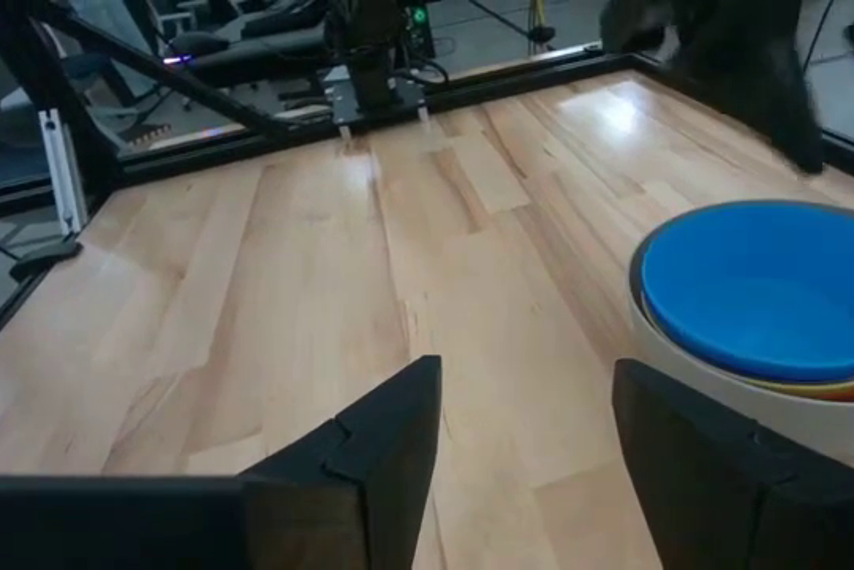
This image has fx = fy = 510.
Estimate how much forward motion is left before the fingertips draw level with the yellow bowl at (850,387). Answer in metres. Roughly 0.078m.
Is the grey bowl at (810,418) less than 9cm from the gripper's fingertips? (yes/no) No.
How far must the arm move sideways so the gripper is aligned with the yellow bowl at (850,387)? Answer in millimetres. Right by 131mm.
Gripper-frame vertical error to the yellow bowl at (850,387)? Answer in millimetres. Down by 51mm.
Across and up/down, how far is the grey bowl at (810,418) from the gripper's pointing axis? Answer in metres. Right by 0.116m, then down by 0.063m.
